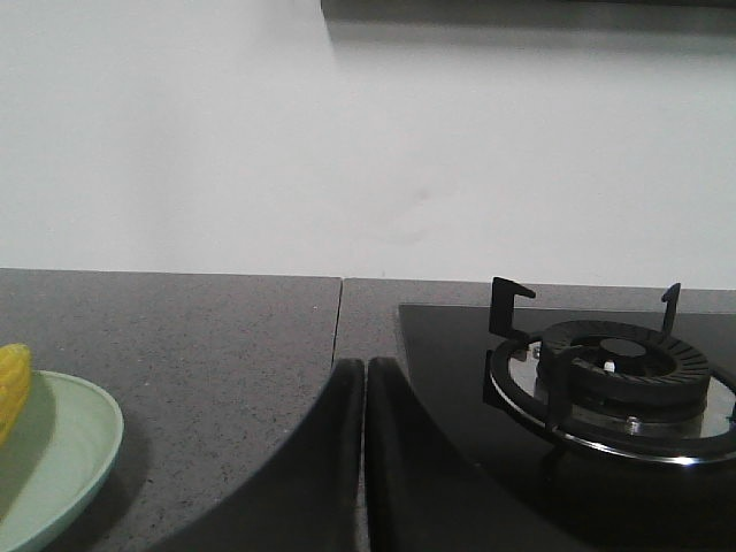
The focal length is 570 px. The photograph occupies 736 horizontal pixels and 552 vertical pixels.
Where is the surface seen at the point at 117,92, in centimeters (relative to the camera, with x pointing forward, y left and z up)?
(61.1, 26.6, 17.5)

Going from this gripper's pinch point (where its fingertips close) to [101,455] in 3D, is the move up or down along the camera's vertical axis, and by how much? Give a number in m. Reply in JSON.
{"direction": "down", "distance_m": 0.075}

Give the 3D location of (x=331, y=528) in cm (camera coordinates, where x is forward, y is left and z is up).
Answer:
(6.2, 0.4, -2.9)

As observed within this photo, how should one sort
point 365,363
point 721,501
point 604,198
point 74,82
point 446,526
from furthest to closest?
point 604,198
point 74,82
point 365,363
point 721,501
point 446,526

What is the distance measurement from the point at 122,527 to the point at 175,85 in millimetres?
468

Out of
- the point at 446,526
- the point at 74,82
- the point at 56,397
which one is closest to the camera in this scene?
the point at 446,526

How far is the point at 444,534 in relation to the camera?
6.1 centimetres

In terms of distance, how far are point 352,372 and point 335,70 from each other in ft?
1.803

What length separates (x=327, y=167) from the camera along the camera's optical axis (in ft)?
2.098

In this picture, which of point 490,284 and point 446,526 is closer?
point 446,526

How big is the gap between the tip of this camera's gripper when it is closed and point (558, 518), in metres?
0.222

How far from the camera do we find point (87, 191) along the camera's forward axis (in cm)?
64.0

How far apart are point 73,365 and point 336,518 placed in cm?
42.7

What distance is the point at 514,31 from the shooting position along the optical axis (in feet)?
1.983

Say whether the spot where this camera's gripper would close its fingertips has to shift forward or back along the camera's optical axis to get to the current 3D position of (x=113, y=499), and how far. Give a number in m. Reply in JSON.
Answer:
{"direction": "forward", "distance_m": 0.170}

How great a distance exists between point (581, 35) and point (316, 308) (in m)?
0.402

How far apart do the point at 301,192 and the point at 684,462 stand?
17.75 inches

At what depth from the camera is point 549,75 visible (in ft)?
2.031

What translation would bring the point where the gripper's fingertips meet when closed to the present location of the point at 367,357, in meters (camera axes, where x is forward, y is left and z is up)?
(0.328, 0.000, -0.049)

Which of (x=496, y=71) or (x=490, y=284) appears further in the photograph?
(x=490, y=284)

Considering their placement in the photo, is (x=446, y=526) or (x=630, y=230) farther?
(x=630, y=230)

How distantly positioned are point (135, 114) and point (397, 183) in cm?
29.5

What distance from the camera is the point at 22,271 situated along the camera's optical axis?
0.626 metres

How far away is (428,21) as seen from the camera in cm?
59.8

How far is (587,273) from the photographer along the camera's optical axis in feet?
2.261

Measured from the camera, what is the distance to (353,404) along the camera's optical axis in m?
0.095

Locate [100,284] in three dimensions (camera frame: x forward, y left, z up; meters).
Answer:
(0.588, 0.274, -0.029)
